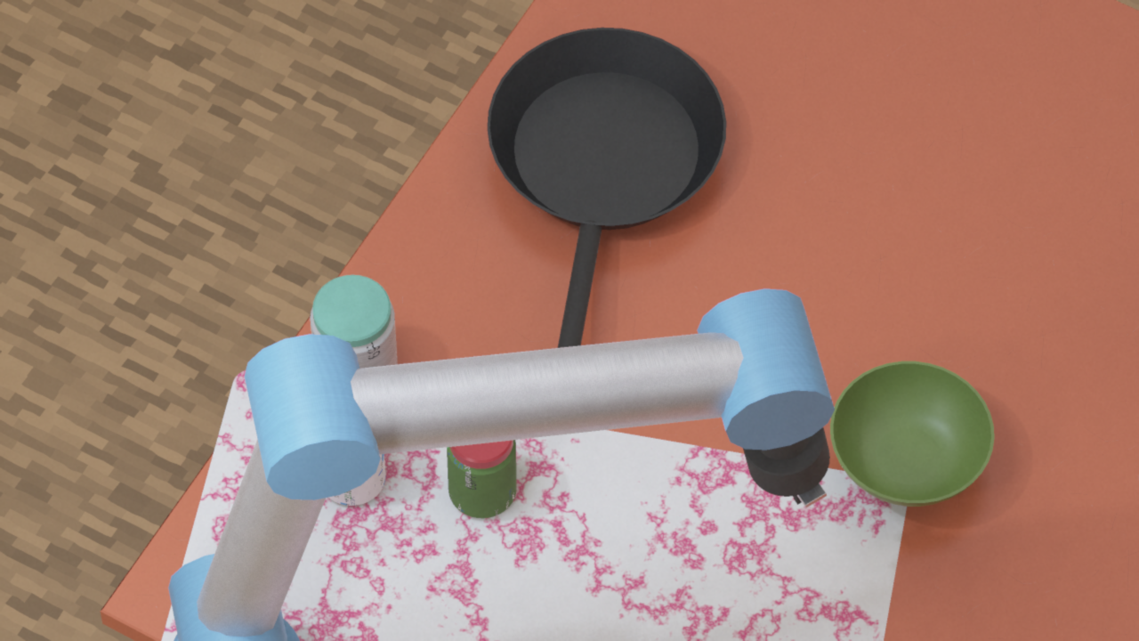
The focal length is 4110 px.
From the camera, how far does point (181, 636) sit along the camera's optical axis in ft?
12.245

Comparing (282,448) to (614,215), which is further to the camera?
(614,215)

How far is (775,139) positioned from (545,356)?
2.388 feet

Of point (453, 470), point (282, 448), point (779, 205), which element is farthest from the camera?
point (779, 205)

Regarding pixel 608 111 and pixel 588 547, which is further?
pixel 608 111

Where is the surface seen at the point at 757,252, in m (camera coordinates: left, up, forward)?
(-0.187, 0.068, 4.093)

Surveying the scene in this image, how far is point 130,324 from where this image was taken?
202.13 inches

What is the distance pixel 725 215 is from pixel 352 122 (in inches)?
49.85

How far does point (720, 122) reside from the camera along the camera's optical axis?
4126 mm

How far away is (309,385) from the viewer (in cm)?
343.2

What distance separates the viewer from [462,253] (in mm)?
4091

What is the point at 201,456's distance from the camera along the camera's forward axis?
5.036 metres

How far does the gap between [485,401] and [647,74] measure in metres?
0.801

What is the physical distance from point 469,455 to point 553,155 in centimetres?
42.9

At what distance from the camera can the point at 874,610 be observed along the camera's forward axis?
388.4 centimetres

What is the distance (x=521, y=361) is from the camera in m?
3.497

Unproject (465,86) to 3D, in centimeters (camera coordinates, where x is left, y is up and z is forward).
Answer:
(13.4, 30.2, 532.5)
